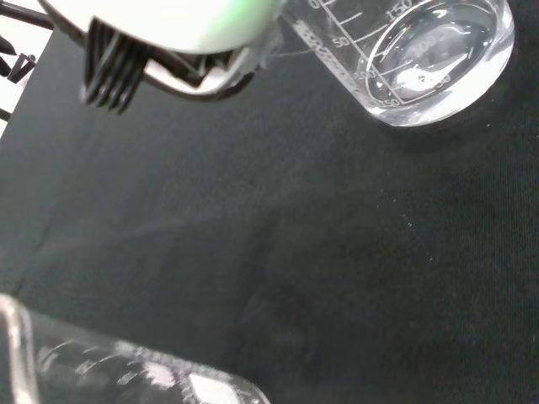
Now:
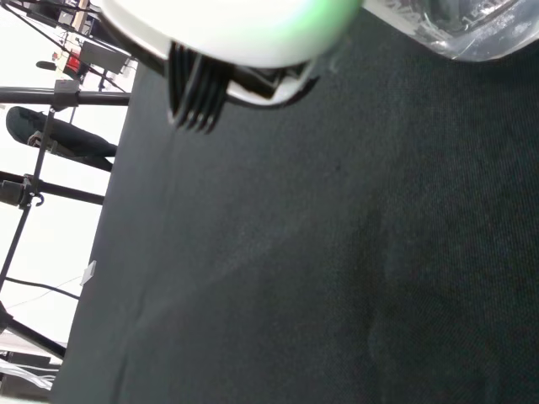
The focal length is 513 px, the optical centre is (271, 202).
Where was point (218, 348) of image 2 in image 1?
[122, 291]
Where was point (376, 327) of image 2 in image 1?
[252, 303]
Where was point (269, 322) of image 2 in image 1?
[172, 281]
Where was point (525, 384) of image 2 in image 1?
[329, 353]
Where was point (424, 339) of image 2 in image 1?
[280, 317]
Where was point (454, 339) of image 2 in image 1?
[298, 320]
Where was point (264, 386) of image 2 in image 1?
[159, 327]
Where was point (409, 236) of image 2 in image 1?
[288, 249]
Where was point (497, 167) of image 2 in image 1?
[350, 221]
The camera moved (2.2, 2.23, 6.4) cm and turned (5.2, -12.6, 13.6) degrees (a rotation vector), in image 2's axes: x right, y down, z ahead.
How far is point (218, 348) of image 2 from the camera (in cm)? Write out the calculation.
Match in image 1: (122, 291)
Lens distortion: small
Corrected for the turn = (122, 291) rotated by (-5.2, 12.6, -13.6) degrees = (266, 355)
Shift in x = 266 - 218 = 48 px
Pixels from centre = 266 - 271 = -5 px
Depth = (focal length * move right - pixels from centre * move ahead) / shift = (513 * 2.2 - (-5) * 6.4) / 48 = (1128.6 - (-32)) / 48 = 1160.6 / 48 = 24.2 cm
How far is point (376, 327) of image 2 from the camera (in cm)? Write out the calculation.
Match in image 1: (252, 303)
Lens distortion: small
Corrected for the turn = (252, 303) rotated by (-5.2, 12.6, -13.6) degrees = (397, 343)
Shift in x = 397 - 376 = 21 px
Pixels from centre = 397 - 271 = 126 px
Depth = (focal length * move right - pixels from centre * move ahead) / shift = (513 * 2.2 - 126 * 6.4) / 21 = (1128.6 - 806.4) / 21 = 322.2 / 21 = 15.3 cm
